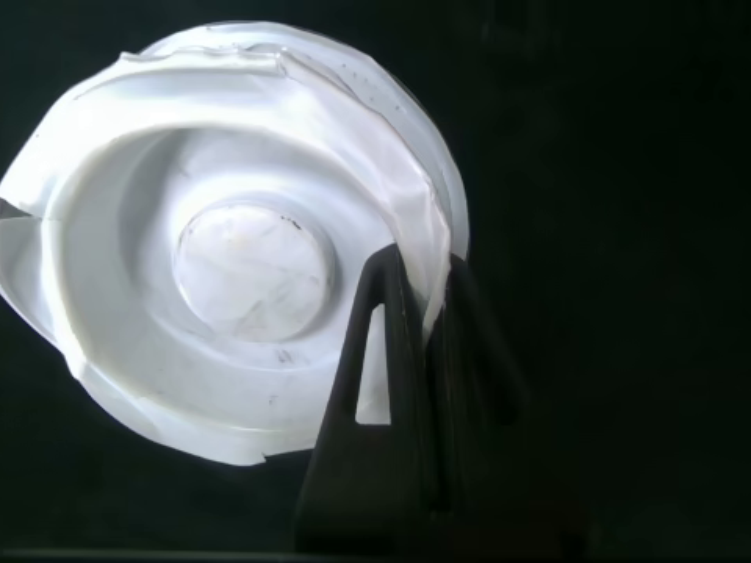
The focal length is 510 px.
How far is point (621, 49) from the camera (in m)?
0.132
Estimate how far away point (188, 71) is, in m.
0.101
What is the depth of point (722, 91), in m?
0.134
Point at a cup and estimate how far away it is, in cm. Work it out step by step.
Location: (224, 268)
Edge pixels: (77, 380), (389, 72)
Size in the image = sqrt((389 - 77)^2 + (380 - 72)^2) = 438 px
Real size: about 10.5 cm
Distance = focal length * real size / size in the image = 510 * 10.5 / 438 = 12.2 cm
